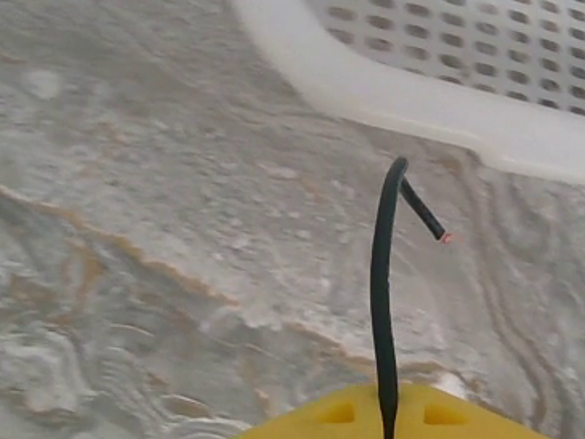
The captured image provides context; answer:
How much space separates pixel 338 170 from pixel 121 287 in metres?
0.09

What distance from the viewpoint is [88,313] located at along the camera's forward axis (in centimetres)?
20.7

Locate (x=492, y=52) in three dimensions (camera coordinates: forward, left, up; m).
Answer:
(0.254, -0.084, 0.071)

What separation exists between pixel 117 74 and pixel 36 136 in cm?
3.3

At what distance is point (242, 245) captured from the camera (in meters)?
0.22

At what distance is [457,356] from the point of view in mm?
236

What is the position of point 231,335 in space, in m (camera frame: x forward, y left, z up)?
(0.216, 0.020, -0.038)

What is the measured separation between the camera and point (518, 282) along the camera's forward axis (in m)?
0.25

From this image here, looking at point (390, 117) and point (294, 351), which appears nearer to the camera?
point (390, 117)

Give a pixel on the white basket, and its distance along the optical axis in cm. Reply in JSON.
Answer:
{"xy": [338, 72], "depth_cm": 12.6}

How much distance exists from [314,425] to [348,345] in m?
0.15

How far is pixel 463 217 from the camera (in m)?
0.25

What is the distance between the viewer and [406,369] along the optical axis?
0.754ft

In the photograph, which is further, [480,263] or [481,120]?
[480,263]

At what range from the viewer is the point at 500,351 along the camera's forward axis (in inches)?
9.48

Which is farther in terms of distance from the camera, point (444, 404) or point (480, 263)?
point (480, 263)

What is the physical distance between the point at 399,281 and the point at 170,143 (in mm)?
96

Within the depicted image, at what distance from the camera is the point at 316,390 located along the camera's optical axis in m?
0.22
